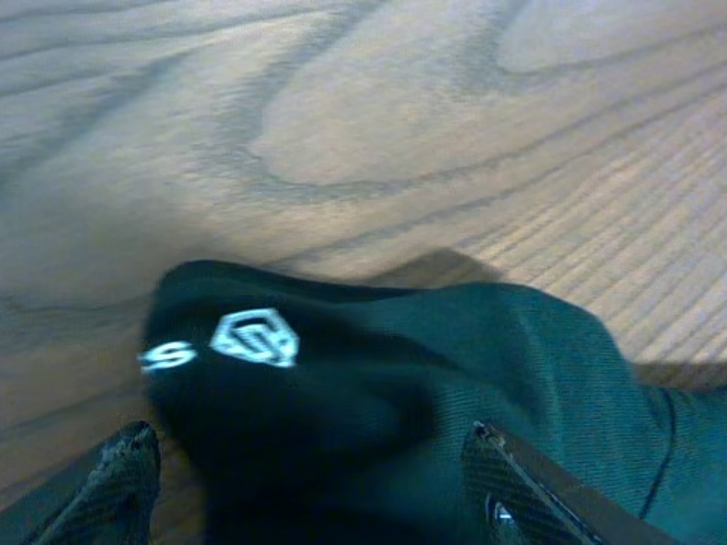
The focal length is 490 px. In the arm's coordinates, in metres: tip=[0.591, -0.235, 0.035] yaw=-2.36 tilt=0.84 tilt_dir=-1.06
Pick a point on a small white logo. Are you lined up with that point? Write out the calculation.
Small white logo: pixel (255, 338)
Going straight down, the gripper lands at: (280, 447)
Offset right in the picture: about -0.009 m
Offset up in the picture: about 0.024 m
Picture right, in the arm's axes = (cos(yaw), sin(yaw)) = (cos(-2.36), sin(-2.36)) = (-0.710, -0.704)
Picture up, in the arm's axes = (-sin(yaw), cos(yaw)) = (0.704, -0.710)
Move = offset right * picture right + offset up * picture up = -0.009 * (-0.710, -0.704) + 0.024 * (0.704, -0.710) = (0.023, -0.011) m
New position = tip + move = (0.591, -0.235) + (0.023, -0.011) = (0.614, -0.246) m
Distance to move = sqrt(0.023^2 + (-0.011)^2) = 0.025 m
Lined up (within 0.02 m)? 0.025 >= 0.02, so no
